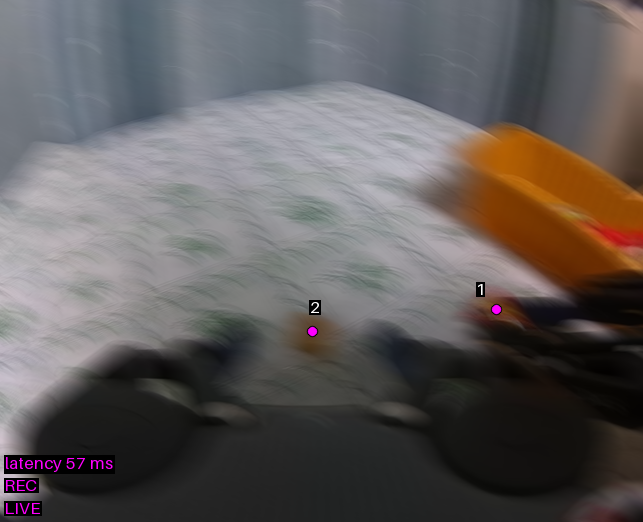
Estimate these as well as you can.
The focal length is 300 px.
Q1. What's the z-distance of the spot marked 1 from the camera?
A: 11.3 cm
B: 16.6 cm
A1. B

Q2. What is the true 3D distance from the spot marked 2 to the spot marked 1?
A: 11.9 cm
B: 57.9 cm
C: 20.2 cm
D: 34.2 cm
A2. A

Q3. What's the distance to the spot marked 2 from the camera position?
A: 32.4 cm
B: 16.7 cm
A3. B

